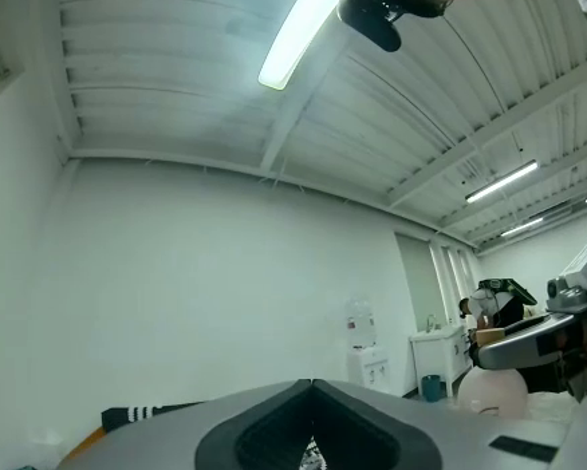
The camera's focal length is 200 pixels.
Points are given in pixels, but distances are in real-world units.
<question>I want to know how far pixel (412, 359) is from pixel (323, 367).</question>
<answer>1.45 m</answer>
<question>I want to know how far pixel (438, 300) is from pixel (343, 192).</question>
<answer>2.66 m</answer>
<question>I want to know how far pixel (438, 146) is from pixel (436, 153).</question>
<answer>0.12 m</answer>
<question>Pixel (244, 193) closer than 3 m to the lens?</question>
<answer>yes</answer>
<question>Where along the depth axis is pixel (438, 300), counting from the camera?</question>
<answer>3.04 m</answer>
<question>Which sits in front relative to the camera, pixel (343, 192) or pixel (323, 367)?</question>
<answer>pixel (323, 367)</answer>
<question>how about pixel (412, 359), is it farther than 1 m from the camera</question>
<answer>yes</answer>
